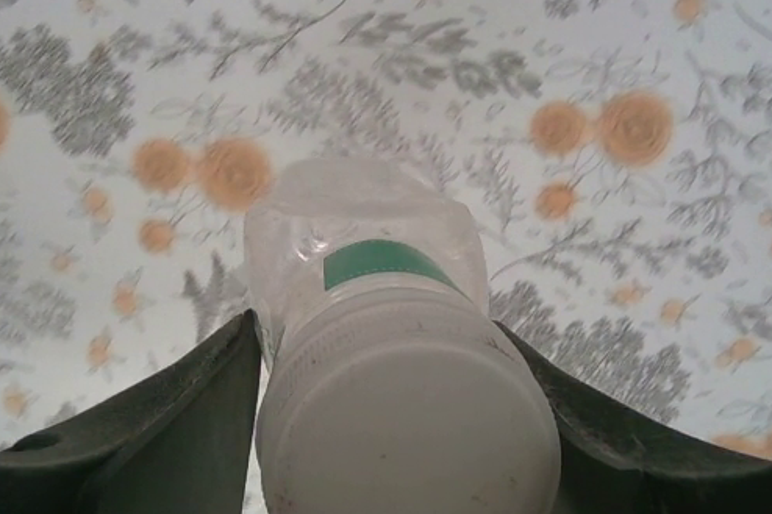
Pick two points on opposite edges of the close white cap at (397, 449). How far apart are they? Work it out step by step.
Physical size: about 4.2 cm
Edges: (271, 513), (535, 381)
Size in pixels = sqrt((535 - 271)^2 + (513 - 381)^2) = 295 px
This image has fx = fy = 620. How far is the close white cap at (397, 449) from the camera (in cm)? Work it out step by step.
Depth = focal length * physical size / size in pixels = 620 * 4.2 / 295 = 8.8 cm
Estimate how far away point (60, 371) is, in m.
0.36
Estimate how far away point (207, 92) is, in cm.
32.7
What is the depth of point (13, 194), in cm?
33.9
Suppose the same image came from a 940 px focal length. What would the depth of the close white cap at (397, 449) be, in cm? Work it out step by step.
Depth = focal length * physical size / size in pixels = 940 * 4.2 / 295 = 13.4 cm
